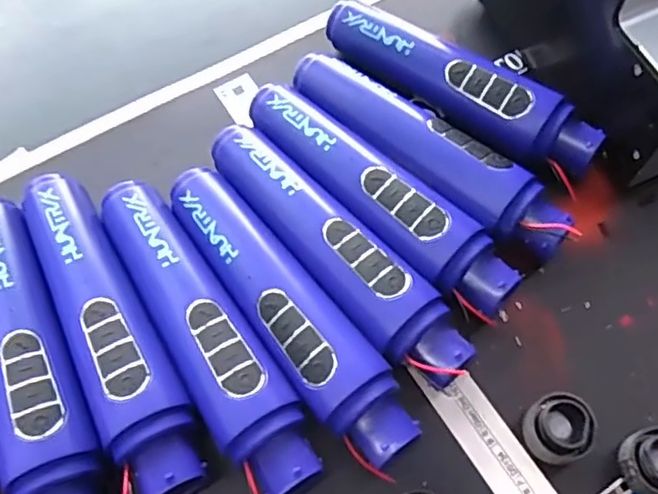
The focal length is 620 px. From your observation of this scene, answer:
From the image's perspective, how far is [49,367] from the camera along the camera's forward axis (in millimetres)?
280

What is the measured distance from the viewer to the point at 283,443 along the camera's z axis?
268 mm

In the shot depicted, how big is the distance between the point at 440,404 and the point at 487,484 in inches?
1.61

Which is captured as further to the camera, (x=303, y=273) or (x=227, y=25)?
(x=227, y=25)

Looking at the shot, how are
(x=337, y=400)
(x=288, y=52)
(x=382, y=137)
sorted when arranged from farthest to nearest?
(x=288, y=52) → (x=382, y=137) → (x=337, y=400)

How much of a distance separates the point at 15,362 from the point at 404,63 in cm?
24.9

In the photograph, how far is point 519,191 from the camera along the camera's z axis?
0.989 feet

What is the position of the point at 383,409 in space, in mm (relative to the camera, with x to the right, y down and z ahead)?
(24, 71, 269)

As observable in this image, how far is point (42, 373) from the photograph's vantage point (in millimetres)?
279

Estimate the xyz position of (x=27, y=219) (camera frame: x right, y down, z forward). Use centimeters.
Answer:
(-15.3, -1.4, 32.3)

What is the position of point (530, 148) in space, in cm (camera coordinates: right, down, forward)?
(10.8, -5.3, 32.5)

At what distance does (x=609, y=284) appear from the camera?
1.037ft

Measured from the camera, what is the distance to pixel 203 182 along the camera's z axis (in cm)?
32.5

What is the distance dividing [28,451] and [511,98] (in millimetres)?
282

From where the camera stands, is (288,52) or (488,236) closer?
(488,236)

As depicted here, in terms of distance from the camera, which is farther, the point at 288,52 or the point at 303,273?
the point at 288,52

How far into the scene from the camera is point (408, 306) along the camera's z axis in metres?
0.281

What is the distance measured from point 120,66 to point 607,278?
0.328 metres

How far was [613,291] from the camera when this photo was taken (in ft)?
1.031

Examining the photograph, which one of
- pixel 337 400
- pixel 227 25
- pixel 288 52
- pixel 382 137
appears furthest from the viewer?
pixel 227 25

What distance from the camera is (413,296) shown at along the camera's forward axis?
28.4 centimetres

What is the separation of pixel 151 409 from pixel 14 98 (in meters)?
0.240

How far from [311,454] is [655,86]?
0.227 metres
